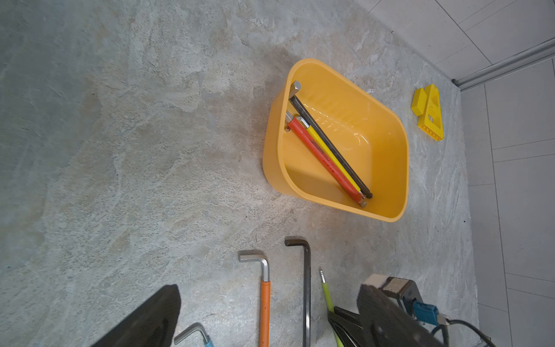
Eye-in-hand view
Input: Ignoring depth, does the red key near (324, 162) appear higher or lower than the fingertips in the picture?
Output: higher
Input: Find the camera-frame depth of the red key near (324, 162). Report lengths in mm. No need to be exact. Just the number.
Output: 299
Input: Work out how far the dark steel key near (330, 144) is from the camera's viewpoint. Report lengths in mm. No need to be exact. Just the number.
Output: 311
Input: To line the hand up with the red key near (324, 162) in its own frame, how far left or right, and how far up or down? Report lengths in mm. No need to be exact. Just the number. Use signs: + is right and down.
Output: +85, +21
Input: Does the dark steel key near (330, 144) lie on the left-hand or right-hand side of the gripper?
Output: right
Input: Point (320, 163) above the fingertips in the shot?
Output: yes
